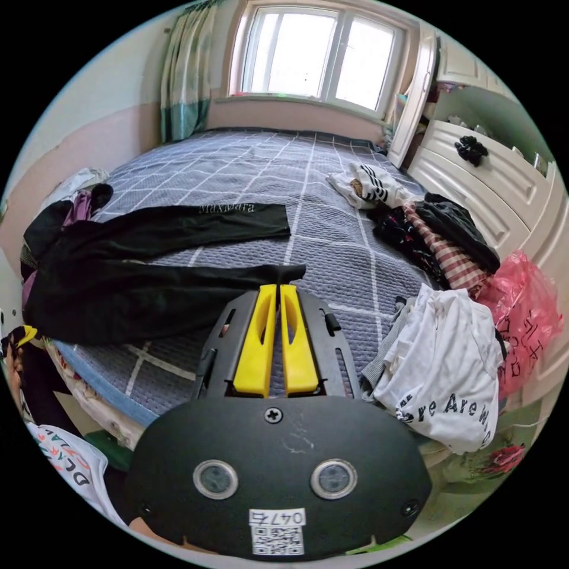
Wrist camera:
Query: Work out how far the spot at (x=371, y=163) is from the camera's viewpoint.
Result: Looks like 1.04 m.
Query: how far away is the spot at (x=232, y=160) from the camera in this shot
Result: I'd estimate 0.69 m.
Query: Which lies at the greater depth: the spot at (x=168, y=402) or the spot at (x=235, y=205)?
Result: The spot at (x=235, y=205), it's more distant.
